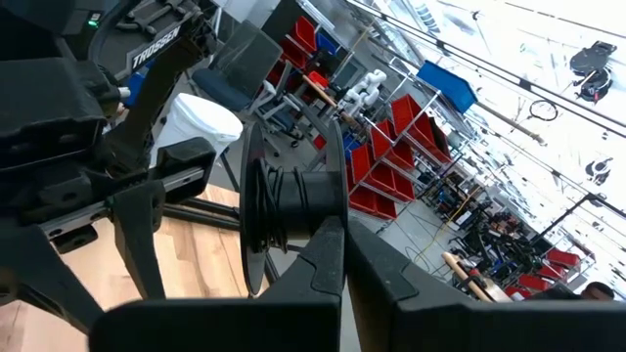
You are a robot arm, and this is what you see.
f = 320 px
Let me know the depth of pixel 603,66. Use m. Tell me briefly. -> The camera is separated from pixel 603,66 by 3.249m.
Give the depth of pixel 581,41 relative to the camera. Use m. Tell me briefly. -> The depth of pixel 581,41 is 3.331m.
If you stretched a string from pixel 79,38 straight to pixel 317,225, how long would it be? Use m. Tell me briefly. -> A string stretched from pixel 79,38 to pixel 317,225 would measure 0.194m.
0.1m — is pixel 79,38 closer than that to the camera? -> no
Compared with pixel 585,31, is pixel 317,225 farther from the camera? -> no
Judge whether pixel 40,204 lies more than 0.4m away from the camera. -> no
